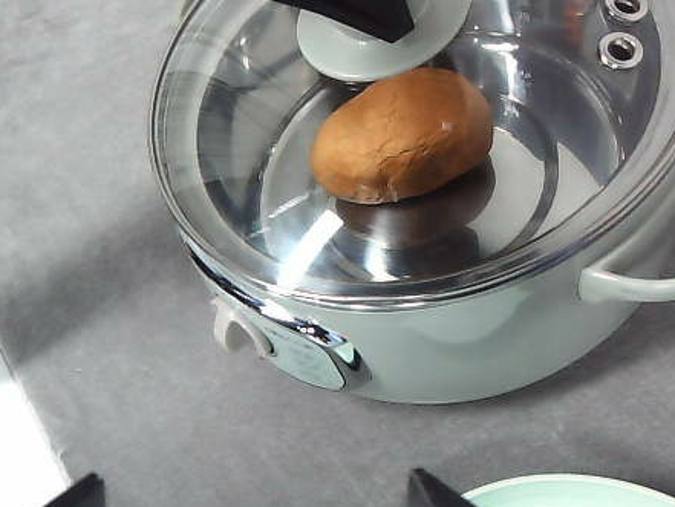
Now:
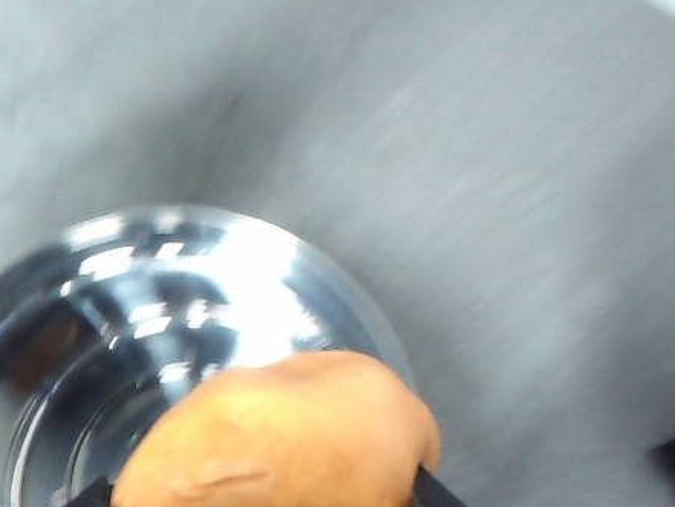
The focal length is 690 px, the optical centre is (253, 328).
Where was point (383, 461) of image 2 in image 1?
moved
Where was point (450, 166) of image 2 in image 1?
out of view
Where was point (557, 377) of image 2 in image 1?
out of view
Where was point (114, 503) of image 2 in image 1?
on the gripper
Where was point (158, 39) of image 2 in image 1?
out of view
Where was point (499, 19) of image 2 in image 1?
out of view
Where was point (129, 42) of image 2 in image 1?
out of view
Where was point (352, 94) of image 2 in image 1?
out of view
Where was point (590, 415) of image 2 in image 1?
out of view
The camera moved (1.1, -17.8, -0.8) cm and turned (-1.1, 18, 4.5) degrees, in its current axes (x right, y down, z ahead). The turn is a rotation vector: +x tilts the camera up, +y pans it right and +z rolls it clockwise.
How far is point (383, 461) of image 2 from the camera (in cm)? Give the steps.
In image 1: it moved, so can't triangulate
Estimated depth ≈ 10.2 cm
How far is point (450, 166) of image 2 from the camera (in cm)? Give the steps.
In image 1: out of view, so can't triangulate
Estimated depth ≈ 51.4 cm
